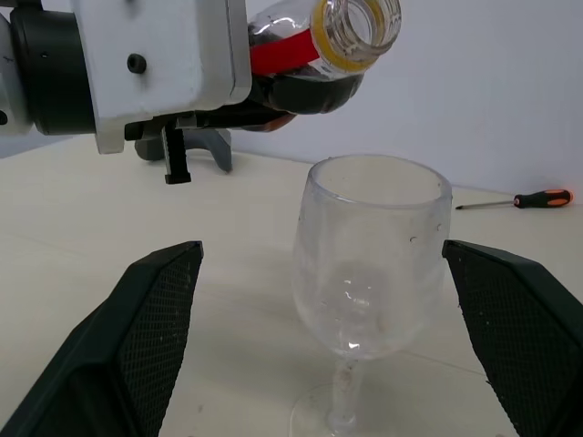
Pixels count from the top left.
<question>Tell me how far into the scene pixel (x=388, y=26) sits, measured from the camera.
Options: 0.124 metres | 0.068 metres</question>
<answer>0.124 metres</answer>
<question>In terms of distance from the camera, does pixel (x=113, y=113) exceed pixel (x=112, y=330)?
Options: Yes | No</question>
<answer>Yes</answer>
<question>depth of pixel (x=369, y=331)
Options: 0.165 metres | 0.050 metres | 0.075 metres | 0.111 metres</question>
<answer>0.165 metres</answer>
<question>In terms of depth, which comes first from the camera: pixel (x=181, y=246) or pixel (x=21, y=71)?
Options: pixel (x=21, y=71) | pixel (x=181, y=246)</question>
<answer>pixel (x=181, y=246)</answer>
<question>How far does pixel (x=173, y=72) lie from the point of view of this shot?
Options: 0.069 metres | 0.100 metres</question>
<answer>0.100 metres</answer>
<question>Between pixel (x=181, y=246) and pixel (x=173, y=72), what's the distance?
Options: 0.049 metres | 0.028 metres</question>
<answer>0.049 metres</answer>
